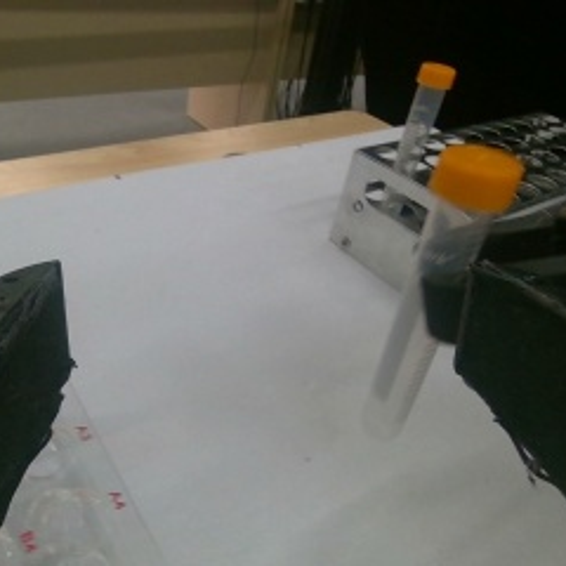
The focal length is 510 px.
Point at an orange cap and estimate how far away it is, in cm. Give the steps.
Pixel: (479, 170)
Opposite edges: (440, 162), (514, 192)
Span in pixels = √((514 - 440)² + (192 - 162)²) = 80 px
Actual span ≈ 2.0 cm
Depth = focal length × actual span / span in pixels = 510 × 2.0 / 80 = 12.8 cm
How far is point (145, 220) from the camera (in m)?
0.38
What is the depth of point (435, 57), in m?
1.25
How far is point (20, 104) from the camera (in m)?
2.27
